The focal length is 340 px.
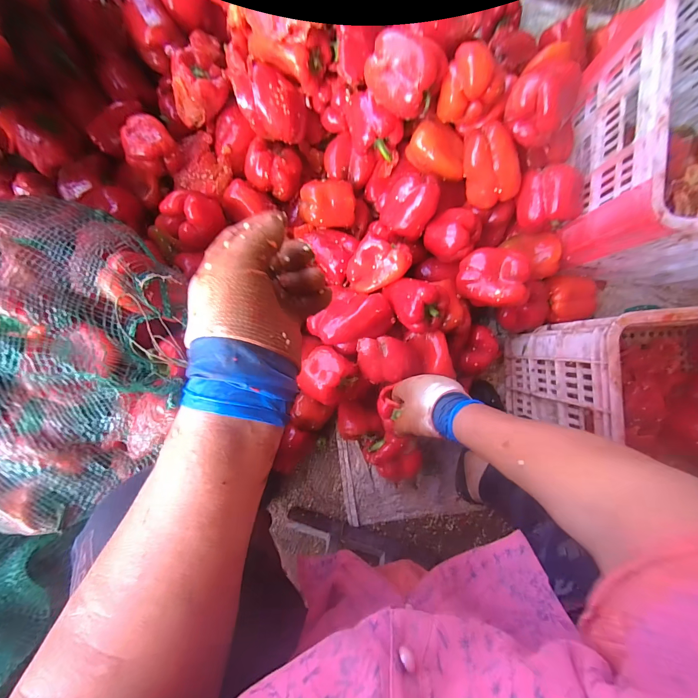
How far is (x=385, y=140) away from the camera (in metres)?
0.579

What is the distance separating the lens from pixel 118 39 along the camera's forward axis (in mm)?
595

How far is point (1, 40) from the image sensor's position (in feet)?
1.427

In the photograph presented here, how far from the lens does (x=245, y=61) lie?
1.827ft

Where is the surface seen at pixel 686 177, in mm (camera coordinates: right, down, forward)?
(669, -340, 668)

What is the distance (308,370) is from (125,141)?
492mm

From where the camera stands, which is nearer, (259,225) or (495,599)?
(259,225)

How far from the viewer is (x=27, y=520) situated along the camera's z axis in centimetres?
44.7

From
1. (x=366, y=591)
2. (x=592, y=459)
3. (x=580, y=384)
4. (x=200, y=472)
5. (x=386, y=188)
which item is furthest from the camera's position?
(x=386, y=188)

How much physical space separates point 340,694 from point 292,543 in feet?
1.938

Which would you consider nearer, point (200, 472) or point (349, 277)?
point (200, 472)

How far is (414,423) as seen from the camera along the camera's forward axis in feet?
1.518

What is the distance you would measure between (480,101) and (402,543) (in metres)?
0.815

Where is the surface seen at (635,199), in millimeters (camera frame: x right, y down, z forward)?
(385, -201, 454)

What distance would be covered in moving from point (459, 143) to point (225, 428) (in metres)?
0.591

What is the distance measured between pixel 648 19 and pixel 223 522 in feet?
2.533

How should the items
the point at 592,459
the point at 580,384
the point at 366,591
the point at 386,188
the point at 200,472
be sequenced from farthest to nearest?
1. the point at 386,188
2. the point at 580,384
3. the point at 366,591
4. the point at 592,459
5. the point at 200,472

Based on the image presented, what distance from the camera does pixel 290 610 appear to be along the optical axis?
340mm

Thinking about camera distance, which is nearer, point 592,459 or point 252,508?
point 252,508

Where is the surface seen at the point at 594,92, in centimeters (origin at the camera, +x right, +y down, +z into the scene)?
(40.1, -41.9, 55.1)

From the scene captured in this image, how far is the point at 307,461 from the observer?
70.8 cm

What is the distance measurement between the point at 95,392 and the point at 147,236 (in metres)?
0.320

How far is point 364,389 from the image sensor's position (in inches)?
26.55
